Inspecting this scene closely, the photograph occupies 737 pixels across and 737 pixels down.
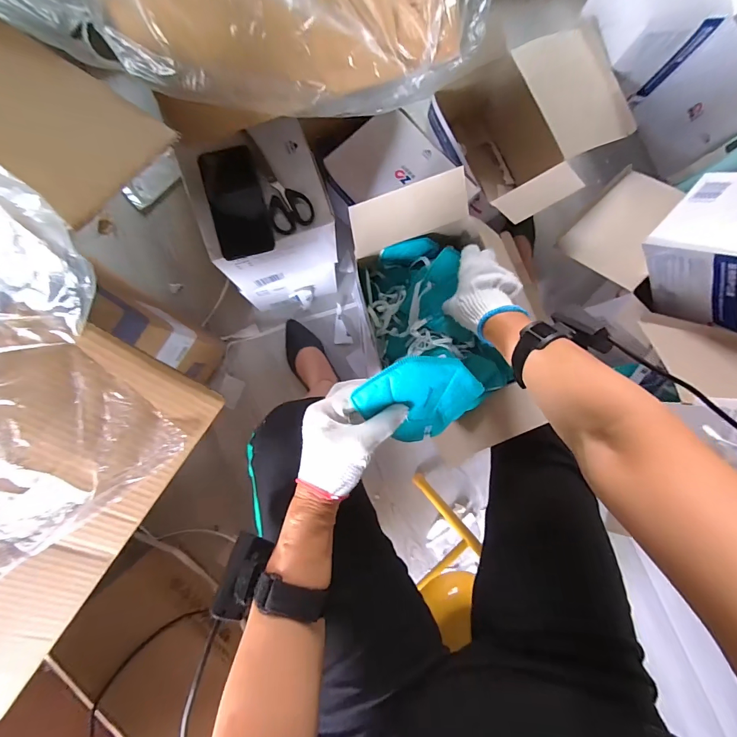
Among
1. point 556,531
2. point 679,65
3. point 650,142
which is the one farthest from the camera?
point 650,142

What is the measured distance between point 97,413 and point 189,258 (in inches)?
24.83

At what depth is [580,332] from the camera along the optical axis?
0.39 meters

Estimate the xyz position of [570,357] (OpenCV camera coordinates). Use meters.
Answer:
(0.184, -0.010, 0.340)

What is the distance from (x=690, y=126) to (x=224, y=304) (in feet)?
3.86

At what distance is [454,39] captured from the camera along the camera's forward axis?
0.50 meters

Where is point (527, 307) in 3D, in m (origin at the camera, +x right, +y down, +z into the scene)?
(0.307, -0.117, 0.721)

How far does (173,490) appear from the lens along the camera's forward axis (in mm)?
824

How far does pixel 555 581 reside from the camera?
17.44 inches

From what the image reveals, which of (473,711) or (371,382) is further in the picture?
(473,711)

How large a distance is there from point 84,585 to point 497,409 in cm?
52.3

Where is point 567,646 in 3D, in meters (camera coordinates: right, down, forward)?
(0.220, 0.308, 0.414)

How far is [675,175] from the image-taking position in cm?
100.0

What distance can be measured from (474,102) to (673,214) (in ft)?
1.66

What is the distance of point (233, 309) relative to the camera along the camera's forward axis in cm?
90.6

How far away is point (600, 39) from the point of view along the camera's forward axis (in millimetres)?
820

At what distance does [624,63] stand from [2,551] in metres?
1.29

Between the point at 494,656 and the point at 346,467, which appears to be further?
the point at 494,656

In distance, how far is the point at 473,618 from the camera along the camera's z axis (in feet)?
1.53

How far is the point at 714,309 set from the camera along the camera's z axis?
722mm

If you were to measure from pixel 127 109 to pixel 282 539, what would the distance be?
0.44 metres

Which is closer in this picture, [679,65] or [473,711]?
[473,711]

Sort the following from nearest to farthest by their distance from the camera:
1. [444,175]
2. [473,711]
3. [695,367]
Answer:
1. [473,711]
2. [444,175]
3. [695,367]
